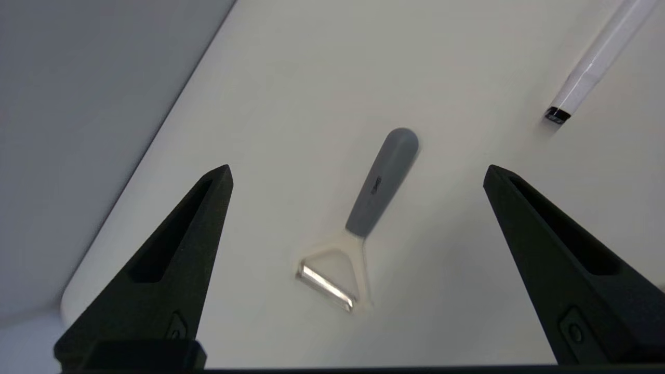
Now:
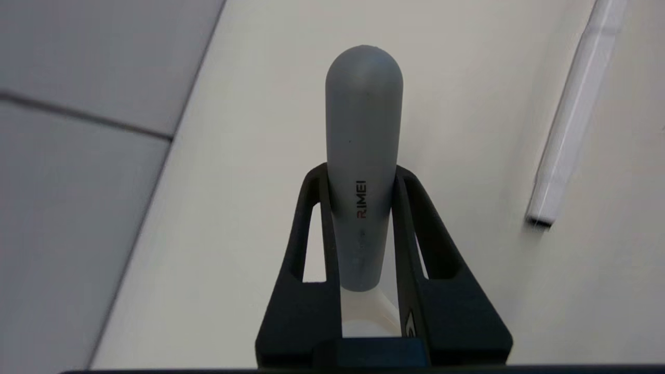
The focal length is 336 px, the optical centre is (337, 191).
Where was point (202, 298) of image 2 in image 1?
[241, 128]
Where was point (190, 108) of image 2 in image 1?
out of view
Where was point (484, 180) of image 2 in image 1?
[520, 71]
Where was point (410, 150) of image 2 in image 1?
[460, 30]
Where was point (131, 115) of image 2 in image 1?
out of view
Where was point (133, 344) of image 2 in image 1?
[174, 156]
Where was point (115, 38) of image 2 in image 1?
out of view
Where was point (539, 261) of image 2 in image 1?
[545, 153]
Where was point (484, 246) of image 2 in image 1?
[500, 131]
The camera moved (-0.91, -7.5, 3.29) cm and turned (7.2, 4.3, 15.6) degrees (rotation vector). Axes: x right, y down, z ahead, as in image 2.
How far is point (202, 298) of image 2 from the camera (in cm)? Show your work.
Same point in image 1: (241, 128)
Lens distortion: small
With the camera's turn undone = (241, 128) rotated by (-7.2, -4.3, -15.6) degrees = (207, 201)
Disparity in y = 201 - 298 = -97 px
Pixels from centre = 201 - 191 = 10 px
Depth = (focal length × move down - pixels from centre × move ahead) / disparity = (336 × (-7.5) - 10 × 3.29) / (-97) = (-2520 - 32.9) / (-97) = -2552.9 / (-97) = 26.3 cm
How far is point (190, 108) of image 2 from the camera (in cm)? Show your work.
Same point in image 1: out of view, so can't triangulate
Depth by eye ≈ 26.9 cm
